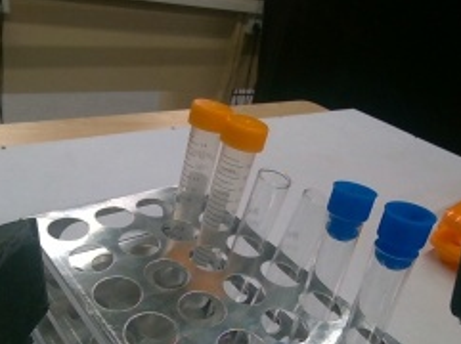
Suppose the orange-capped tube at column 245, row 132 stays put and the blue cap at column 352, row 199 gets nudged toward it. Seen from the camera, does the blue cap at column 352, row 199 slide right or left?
left
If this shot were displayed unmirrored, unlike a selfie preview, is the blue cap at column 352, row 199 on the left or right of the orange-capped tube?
right
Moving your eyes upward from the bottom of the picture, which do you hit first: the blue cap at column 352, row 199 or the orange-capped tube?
the blue cap
